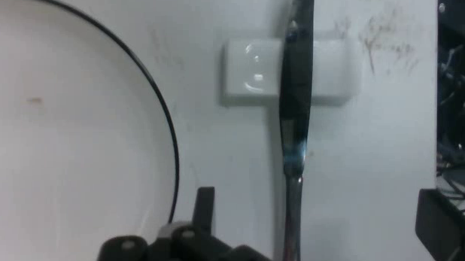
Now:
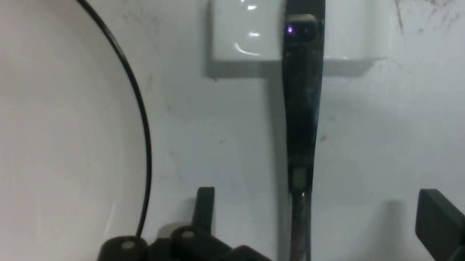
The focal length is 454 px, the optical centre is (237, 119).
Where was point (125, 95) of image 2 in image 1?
[156, 119]
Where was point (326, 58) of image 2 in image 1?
[313, 94]
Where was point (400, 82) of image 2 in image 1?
[372, 112]
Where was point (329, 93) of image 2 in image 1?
[316, 120]
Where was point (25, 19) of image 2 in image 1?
[80, 59]
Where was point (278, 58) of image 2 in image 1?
[277, 94]
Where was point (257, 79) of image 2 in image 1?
[260, 109]
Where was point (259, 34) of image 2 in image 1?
[262, 76]
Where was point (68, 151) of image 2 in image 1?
[110, 163]
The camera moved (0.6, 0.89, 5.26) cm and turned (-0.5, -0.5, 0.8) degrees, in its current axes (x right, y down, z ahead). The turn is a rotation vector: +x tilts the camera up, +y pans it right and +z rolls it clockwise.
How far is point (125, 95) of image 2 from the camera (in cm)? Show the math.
Same point in image 1: (156, 119)
Lens distortion: small
With the camera's turn undone = (156, 119) rotated by (0.5, 0.5, -0.8) degrees = (160, 116)
Shift in x = 160 - 125 = 35 px
Pixels from centre = 160 - 237 = -77 px
Depth = (focal length * move right - pixels from centre * move ahead) / shift = (454 * 0.6 - (-77) * 5.26) / 35 = (272.4 - (-405.02)) / 35 = 677.42 / 35 = 19.4 cm
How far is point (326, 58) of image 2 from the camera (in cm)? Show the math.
Same point in image 1: (313, 94)
Lens distortion: small
With the camera's turn undone = (313, 94) rotated by (0.5, 0.5, -0.8) degrees = (317, 89)
Shift in y = 89 - 58 = 31 px
Pixels from centre = 89 - 119 = -30 px
Depth = (focal length * move down - pixels from centre * move ahead) / shift = (454 * 0.89 - (-30) * 5.26) / 31 = (404.06 - (-157.8)) / 31 = 561.86 / 31 = 18.1 cm
